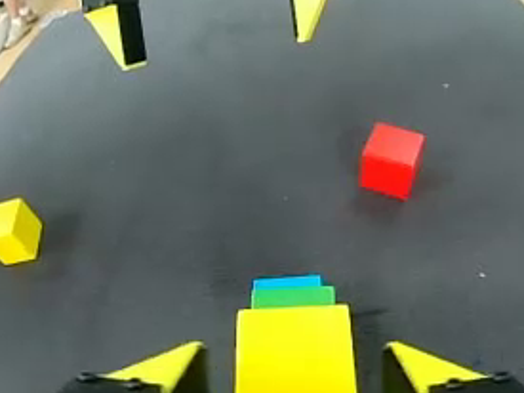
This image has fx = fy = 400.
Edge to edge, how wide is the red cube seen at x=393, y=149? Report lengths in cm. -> 3.1 cm.
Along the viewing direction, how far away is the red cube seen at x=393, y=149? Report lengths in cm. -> 22.5 cm.
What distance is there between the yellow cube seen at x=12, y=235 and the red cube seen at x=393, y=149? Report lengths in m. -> 0.238 m.
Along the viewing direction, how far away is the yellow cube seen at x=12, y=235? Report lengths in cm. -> 20.0 cm.
